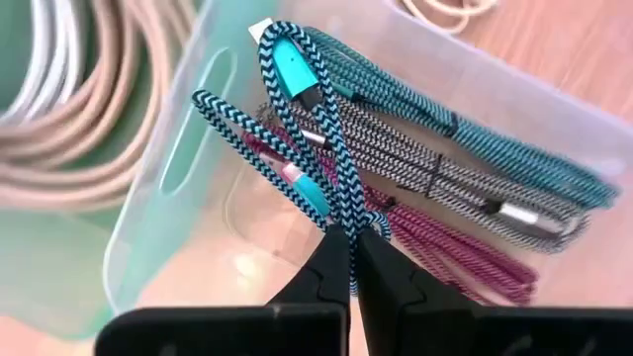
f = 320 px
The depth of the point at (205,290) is 189 mm.
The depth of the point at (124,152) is 156 mm.
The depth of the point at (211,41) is 166 mm.
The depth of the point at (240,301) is 188 mm.
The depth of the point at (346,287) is 66 mm.
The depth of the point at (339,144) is 99 mm.
